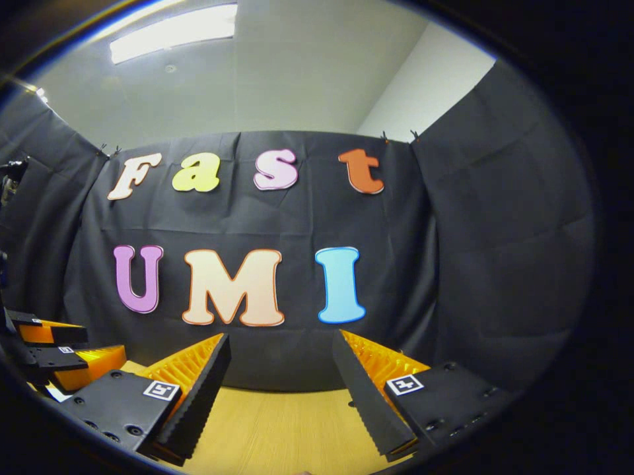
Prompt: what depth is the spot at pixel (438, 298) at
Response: ~764mm

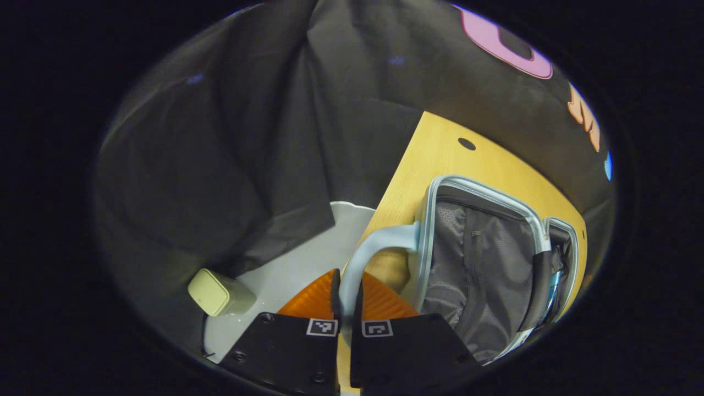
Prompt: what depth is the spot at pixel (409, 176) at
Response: ~290mm

